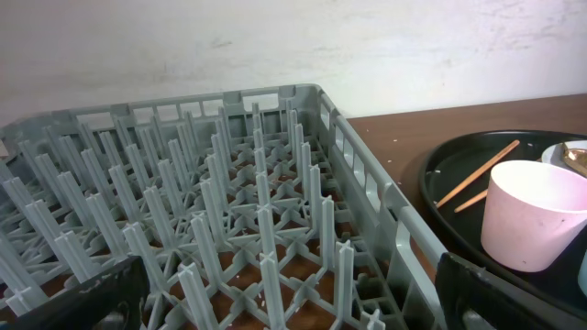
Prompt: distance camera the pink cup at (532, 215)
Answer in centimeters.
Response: about 23.7 cm

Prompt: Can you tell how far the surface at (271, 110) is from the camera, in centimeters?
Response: about 53.0 cm

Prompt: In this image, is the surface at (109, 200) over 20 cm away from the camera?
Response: yep

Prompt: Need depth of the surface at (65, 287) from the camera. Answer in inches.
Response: about 11.2 in

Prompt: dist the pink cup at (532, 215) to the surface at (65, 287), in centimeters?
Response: about 42.3 cm

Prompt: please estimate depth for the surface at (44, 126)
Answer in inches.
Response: about 18.6 in

